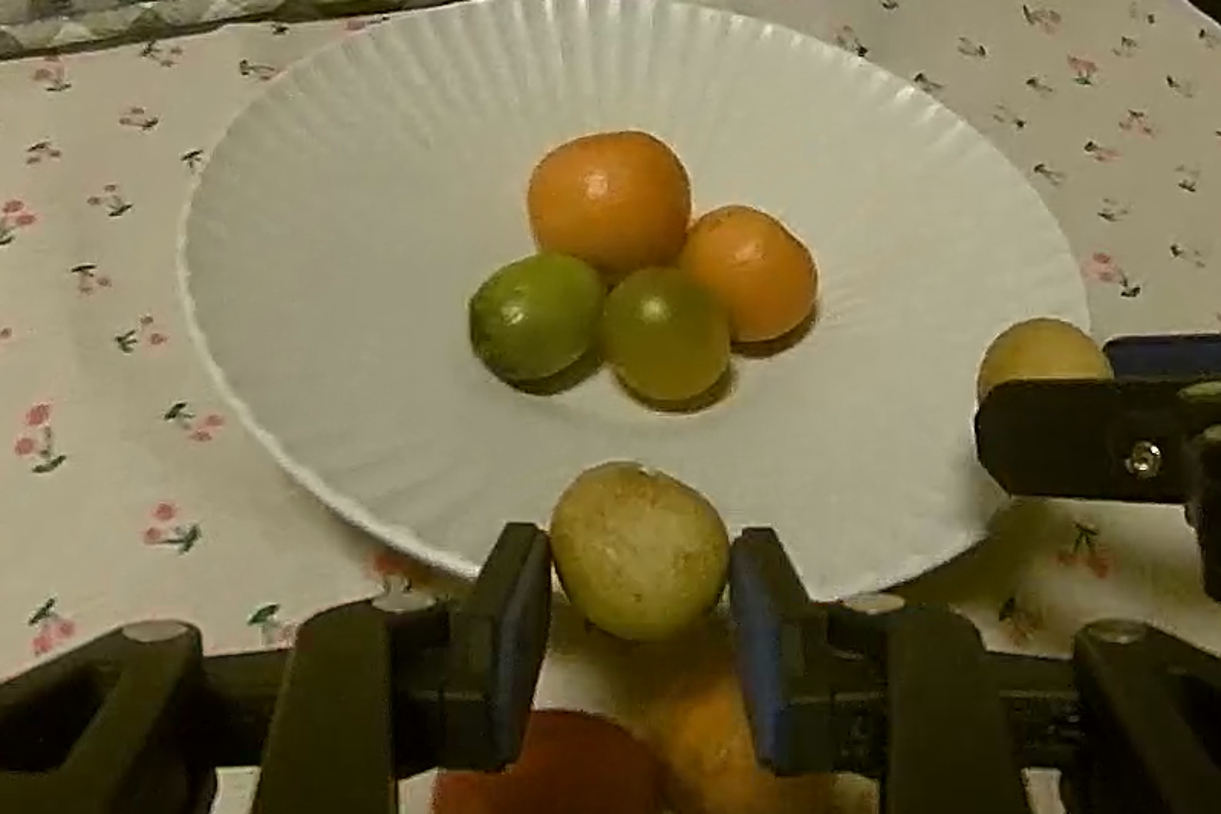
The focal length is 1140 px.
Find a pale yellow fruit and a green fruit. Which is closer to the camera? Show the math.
Pale yellow fruit: at (643, 551), depth ≈ 14.7 cm
Green fruit: at (533, 315), depth ≈ 25.3 cm
Compare the depths: 14.7 < 25.3
Answer: pale yellow fruit
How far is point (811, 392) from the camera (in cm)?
26.8
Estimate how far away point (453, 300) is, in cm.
27.5
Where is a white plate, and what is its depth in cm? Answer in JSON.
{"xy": [363, 192], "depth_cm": 28.0}
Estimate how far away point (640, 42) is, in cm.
33.2
